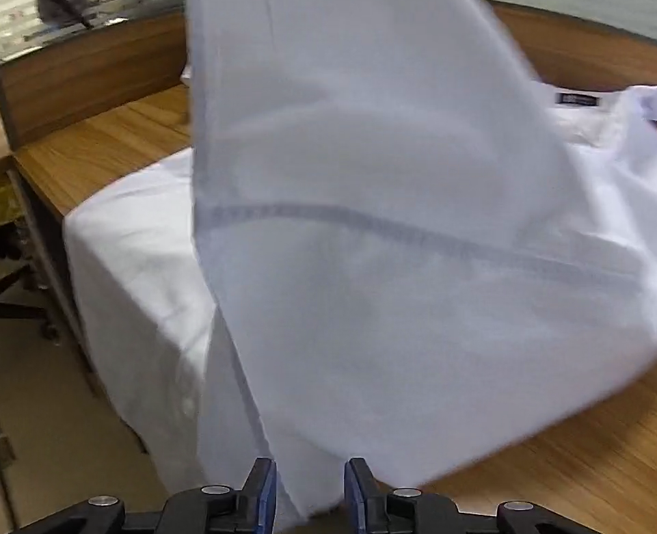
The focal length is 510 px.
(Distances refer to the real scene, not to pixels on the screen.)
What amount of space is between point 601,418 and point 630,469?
0.033 metres

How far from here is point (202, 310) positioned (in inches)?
12.39

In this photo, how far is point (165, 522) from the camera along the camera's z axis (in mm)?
75

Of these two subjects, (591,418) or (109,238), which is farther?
(109,238)

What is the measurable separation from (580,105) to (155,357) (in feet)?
1.990

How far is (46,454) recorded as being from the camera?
1026 millimetres

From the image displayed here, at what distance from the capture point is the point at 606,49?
1.838 ft

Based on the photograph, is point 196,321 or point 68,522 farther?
point 196,321

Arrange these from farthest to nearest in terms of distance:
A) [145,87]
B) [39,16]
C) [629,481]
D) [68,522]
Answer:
[145,87]
[39,16]
[629,481]
[68,522]

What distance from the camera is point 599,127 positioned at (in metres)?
0.540

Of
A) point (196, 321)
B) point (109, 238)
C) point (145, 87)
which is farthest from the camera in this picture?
point (145, 87)

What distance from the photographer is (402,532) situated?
0.080m

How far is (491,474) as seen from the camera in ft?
0.695

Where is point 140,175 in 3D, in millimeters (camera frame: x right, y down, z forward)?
(-186, -96, 487)

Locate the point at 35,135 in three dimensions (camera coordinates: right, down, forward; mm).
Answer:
(-428, -209, 658)

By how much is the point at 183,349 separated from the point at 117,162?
0.327 m

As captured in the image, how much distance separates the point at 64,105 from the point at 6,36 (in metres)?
0.148

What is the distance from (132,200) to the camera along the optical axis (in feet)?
1.454

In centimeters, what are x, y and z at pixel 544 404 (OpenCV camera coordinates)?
(9.9, 6.0, 21.4)

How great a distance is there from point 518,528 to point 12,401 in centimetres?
143.4

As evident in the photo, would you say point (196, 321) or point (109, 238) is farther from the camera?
point (109, 238)

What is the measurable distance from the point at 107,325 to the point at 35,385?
104.7 centimetres

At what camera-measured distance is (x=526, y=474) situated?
0.689 feet
